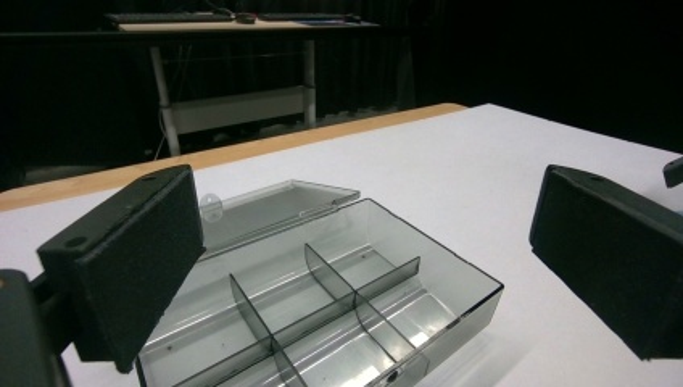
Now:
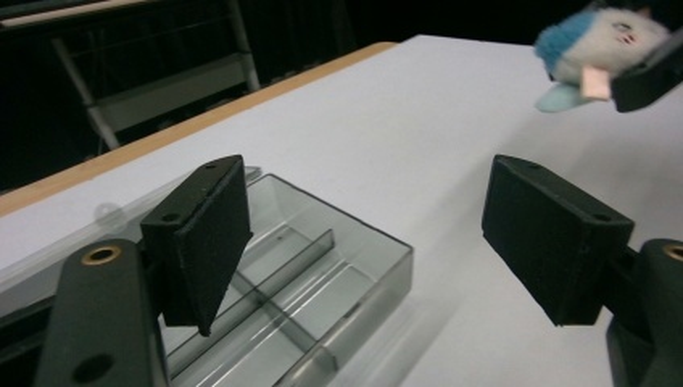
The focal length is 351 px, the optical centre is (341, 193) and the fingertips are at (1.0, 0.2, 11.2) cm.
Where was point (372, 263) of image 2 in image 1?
[454, 294]
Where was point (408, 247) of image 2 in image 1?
[499, 283]
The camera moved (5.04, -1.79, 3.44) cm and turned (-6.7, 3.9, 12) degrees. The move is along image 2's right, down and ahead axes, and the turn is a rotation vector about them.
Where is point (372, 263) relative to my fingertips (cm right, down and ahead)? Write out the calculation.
In image 1: (454, 294)
Lens distortion: small
With the camera's turn undone = (454, 294) rotated by (6.7, -3.9, -12) degrees = (440, 228)
Disparity in x = 440 − 372 = 68 px
Pixels from centre = 440 − 341 = 99 px
Depth = (focal length × move right − pixels from centre × move ahead) / disparity = (351 × 5.04 − 99 × 3.44) / 68 = (1769.04 − 340.56) / 68 = 1428.48 / 68 = 21.0 cm
Right of the camera = (x − centre x) × depth / focal length = (372 − 341) × 21.0 / 351 = 1.9 cm
Down from the camera = (y − centre y) × depth / focal length = (263 − 193) × 21.0 / 351 = 4.2 cm
Offset = (right, down, depth) − fingertips = (1.9, 4.2, 21.0) − (1.0, 0.2, 11.2) = (0.9, 4.0, 9.8) cm
If I closed now, would that point be between the fingertips? no
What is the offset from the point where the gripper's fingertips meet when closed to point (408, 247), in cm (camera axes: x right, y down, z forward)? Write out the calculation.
In image 1: (499, 283)
Lens distortion: small
With the camera's turn undone = (499, 283) rotated by (6.7, -3.9, -12) degrees = (479, 208)
Disparity in x = 479 − 408 = 71 px
Pixels from centre = 479 − 341 = 138 px
Depth = (focal length × move right − pixels from centre × move ahead) / disparity = (351 × 5.04 − 138 × 3.44) / 71 = (1769.04 − 474.72) / 71 = 1294.32 / 71 = 18.2 cm
Right of the camera = (x − centre x) × depth / focal length = (408 − 341) × 18.2 / 351 = 3.5 cm
Down from the camera = (y − centre y) × depth / focal length = (247 − 193) × 18.2 / 351 = 2.8 cm
Offset = (right, down, depth) − fingertips = (3.5, 2.8, 18.2) − (1.0, 0.2, 11.2) = (2.5, 2.6, 7.0) cm
If I closed now, would that point be between the fingertips? no
